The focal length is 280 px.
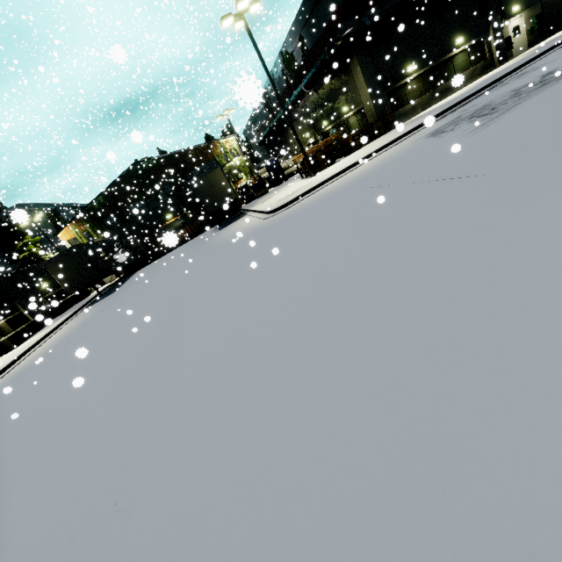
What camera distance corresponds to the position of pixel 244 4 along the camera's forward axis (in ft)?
49.7

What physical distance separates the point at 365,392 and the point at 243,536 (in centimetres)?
140

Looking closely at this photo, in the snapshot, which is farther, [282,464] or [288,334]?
[288,334]

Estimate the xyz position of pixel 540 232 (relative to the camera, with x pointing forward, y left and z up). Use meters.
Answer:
(3.18, -2.94, 0.55)

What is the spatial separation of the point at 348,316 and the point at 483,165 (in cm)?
500

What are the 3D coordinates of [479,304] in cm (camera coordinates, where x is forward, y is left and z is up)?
(274, -194, -23)

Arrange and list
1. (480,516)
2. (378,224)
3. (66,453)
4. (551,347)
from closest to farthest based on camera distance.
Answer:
(480,516) < (551,347) < (66,453) < (378,224)

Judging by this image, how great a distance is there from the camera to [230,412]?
10.4ft

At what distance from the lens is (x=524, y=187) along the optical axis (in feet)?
14.0

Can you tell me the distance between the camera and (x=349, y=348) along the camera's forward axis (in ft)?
10.2

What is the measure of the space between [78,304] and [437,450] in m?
30.8

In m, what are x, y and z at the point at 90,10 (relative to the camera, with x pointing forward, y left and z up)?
(10.24, 6.93, 9.87)

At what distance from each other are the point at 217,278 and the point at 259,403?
633 cm

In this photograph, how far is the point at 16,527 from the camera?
3.29 meters

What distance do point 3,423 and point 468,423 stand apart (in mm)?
10032

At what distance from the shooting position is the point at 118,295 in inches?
723

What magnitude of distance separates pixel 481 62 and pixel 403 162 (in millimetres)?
20594

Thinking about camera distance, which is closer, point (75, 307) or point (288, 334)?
point (288, 334)

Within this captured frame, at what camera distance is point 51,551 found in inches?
108

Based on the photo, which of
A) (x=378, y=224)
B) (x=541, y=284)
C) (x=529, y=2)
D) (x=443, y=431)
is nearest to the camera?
(x=443, y=431)

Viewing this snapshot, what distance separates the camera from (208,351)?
475 cm

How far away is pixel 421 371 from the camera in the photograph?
2.41m
